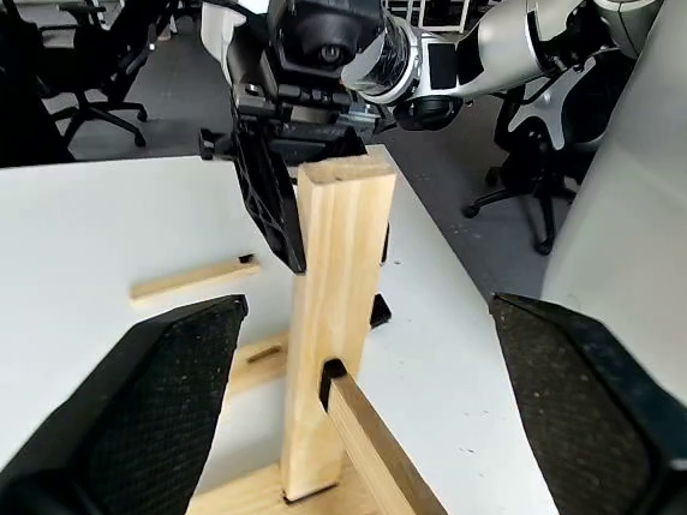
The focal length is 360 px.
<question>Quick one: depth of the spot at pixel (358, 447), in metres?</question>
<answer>0.162 metres.</answer>
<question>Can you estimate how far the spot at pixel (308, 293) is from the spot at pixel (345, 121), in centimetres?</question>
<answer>11.1 centimetres.</answer>
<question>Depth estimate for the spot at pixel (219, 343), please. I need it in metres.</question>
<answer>0.085 metres.</answer>
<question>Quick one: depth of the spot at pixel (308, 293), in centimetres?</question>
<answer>17.0 centimetres.</answer>
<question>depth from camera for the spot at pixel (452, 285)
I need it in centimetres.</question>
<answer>42.7 centimetres.</answer>
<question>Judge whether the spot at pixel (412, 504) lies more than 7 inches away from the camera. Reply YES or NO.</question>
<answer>NO.</answer>
